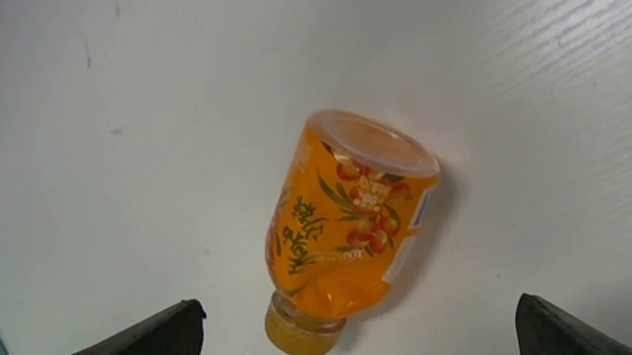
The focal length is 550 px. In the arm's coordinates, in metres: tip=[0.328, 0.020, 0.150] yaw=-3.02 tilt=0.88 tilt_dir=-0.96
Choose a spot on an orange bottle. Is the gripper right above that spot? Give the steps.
Orange bottle: pixel (362, 179)
Going straight down, the gripper lands at: (501, 249)
Gap right in the picture ≈ -0.038 m
Gap up in the picture ≈ 0.033 m
Picture right, in the arm's axes = (cos(yaw), sin(yaw)) = (cos(-3.02), sin(-3.02)) = (-0.993, -0.121)
Picture up, in the arm's axes = (-sin(yaw), cos(yaw)) = (0.121, -0.993)
Move = gap right * picture right + gap up * picture up = -0.038 * (-0.993, -0.121) + 0.033 * (0.121, -0.993) = (0.042, -0.028) m
Target = tip + move = (0.328, 0.020) + (0.042, -0.028) = (0.370, -0.008) m
Length of the move = sqrt(0.042^2 + (-0.028)^2) = 0.050 m
Lined up (within 0.02 m)? 0.050 >= 0.02, so no
